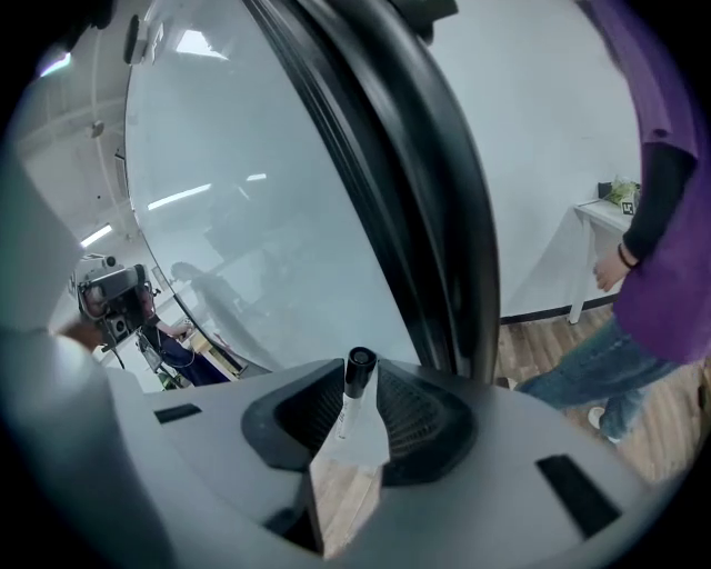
**Need to know the nearer one: point [371, 162] or point [324, 296].**
point [371, 162]

**Need depth of point [389, 349] from the camera. Use mm.**
103mm

**Could you estimate how far the marker at [357, 373] is from the camera? Use mm.**
101mm

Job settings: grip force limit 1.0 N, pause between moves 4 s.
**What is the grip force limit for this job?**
The grip force limit is 1.0 N.

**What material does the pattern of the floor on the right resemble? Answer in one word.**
Wood

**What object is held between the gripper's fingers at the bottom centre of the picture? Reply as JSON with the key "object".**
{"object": "marker"}

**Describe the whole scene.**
A gripper holds a black-capped marker near a large, glossy white board with a dark frame, in a bright indoor room. On the right, someone in a purple top and jeans stands on a wood-look floor near a white table. On the left, there is assorted equipment under ceiling lights.

